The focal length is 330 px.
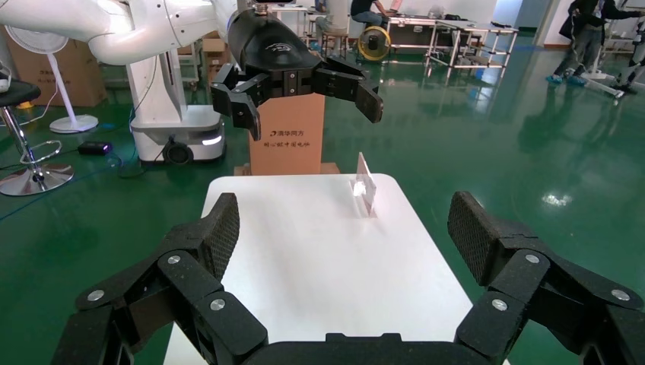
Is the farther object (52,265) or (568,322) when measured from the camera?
(52,265)

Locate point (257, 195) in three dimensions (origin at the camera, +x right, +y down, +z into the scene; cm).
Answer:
(-18.7, 2.7, 92.9)

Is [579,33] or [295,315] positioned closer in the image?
[295,315]

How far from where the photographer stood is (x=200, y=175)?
2180 mm

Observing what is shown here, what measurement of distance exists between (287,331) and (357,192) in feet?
1.46

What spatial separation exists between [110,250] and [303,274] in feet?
4.41

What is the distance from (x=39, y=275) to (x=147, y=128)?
101.7cm

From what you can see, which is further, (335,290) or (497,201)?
(497,201)

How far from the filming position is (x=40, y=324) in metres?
1.26

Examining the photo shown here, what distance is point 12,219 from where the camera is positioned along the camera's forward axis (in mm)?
1779

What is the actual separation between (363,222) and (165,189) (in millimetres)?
1604

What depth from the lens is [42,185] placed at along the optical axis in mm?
1991

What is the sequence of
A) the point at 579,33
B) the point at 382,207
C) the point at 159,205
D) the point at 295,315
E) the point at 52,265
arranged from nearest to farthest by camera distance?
the point at 295,315 → the point at 382,207 → the point at 52,265 → the point at 159,205 → the point at 579,33

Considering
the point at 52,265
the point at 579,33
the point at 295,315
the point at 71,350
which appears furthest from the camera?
the point at 579,33

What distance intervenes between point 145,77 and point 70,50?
1.45 m

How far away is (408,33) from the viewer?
4.69 metres

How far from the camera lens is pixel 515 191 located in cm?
221.9

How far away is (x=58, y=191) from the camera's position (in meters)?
2.02

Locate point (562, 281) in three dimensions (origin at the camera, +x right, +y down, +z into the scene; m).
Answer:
(0.071, 0.028, 0.097)

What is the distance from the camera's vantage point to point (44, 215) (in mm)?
1816

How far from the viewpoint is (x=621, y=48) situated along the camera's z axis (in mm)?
4538

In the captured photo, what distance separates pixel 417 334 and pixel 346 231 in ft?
0.96

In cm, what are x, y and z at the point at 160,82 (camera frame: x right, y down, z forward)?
(-100.9, -63.7, 202.5)
